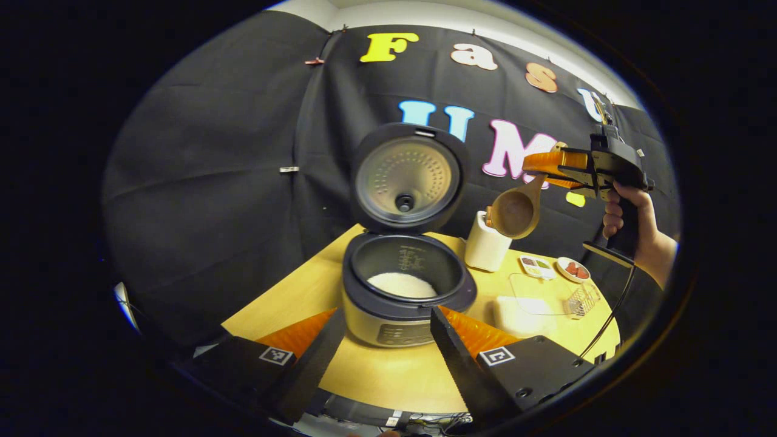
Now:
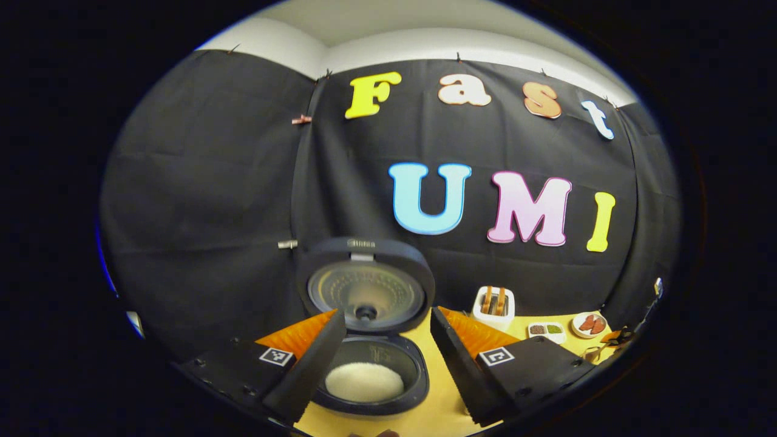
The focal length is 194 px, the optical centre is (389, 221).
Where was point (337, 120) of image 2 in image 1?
[351, 63]
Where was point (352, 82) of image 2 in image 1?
[369, 36]
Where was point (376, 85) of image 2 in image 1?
[394, 40]
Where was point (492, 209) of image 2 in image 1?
[489, 147]
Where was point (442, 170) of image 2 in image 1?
[448, 110]
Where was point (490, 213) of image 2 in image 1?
[487, 150]
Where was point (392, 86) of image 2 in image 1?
[409, 42]
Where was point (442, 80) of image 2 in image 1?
[455, 45]
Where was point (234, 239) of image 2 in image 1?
[238, 163]
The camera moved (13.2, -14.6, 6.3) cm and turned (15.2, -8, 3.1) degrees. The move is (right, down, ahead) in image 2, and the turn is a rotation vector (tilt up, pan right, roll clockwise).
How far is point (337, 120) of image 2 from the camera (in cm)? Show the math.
Same point in image 1: (351, 63)
Lens distortion: too large to triangulate
Depth ≈ 87.4 cm
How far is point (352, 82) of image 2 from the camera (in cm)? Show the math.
Same point in image 1: (369, 36)
Lens distortion: too large to triangulate
Depth ≈ 82.9 cm
